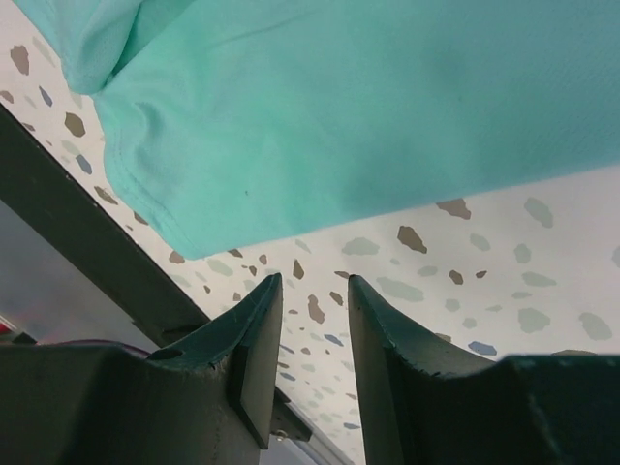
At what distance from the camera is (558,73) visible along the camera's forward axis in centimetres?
11.9

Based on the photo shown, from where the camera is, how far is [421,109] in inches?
5.65

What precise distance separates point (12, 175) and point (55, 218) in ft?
0.142

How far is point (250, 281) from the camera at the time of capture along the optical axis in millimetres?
273

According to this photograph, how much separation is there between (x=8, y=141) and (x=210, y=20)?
0.211 meters

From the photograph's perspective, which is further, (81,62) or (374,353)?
(81,62)

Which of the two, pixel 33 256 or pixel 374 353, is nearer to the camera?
pixel 374 353

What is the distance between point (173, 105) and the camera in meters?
0.191

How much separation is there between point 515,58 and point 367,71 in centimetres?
4.9

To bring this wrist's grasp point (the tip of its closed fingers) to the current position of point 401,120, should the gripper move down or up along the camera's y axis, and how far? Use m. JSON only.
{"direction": "up", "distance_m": 0.064}

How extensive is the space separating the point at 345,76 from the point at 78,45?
14.1 centimetres

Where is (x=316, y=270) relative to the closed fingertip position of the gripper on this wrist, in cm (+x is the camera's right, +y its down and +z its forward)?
(0.1, 0.2, 8.6)

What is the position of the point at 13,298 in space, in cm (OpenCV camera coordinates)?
(-42.9, 8.5, 53.0)

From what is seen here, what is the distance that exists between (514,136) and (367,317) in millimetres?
91

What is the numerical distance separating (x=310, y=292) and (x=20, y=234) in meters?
0.307

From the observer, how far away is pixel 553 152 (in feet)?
0.446

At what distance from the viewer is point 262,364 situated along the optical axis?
0.316 ft

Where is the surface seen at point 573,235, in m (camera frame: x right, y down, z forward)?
(0.105, -0.001, 0.154)

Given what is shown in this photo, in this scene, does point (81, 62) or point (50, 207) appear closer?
point (81, 62)

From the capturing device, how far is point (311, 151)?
6.96 inches

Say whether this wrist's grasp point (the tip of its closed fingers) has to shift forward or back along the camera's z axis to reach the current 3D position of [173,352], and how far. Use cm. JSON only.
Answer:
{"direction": "back", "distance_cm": 7.5}

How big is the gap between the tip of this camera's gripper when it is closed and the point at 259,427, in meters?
0.065

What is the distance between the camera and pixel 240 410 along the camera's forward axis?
71 mm

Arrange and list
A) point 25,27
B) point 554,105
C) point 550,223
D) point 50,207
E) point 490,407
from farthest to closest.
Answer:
point 50,207 → point 25,27 → point 550,223 → point 554,105 → point 490,407

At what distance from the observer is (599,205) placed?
0.142 metres

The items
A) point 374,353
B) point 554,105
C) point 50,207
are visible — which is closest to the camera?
point 374,353

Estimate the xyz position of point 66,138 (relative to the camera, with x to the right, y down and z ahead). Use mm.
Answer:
(-162, -65, 243)
